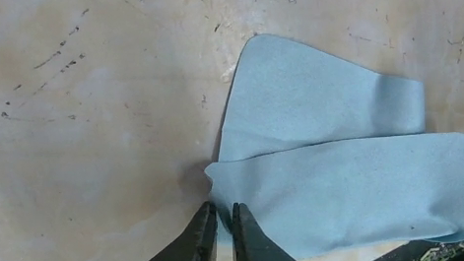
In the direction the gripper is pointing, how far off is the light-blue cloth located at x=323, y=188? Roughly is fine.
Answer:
0.02 m
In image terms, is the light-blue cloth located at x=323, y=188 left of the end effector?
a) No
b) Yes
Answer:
a
